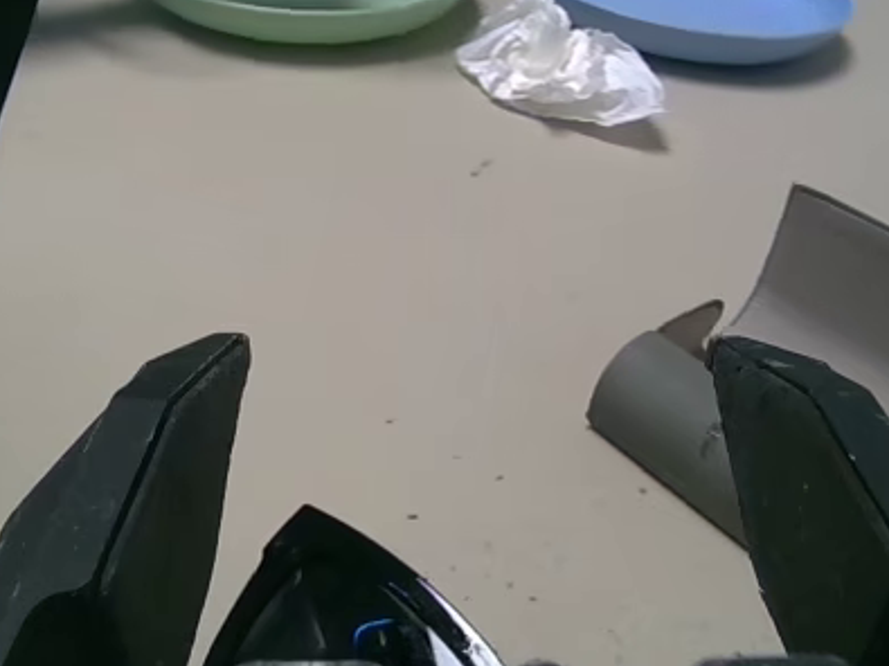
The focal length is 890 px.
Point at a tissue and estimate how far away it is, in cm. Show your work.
Position in the image: (541, 66)
Edges: (535, 116), (592, 29)
Size in the image = √((592 − 535)² + (116 − 29)²) = 104 px
Physical size ≈ 4.7 cm
Distance from the camera = focal length × physical size ÷ size in the image = 890 × 4.7 ÷ 104 = 40.2 cm
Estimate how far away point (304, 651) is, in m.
0.170
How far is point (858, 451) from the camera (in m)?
0.090
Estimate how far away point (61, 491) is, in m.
0.087
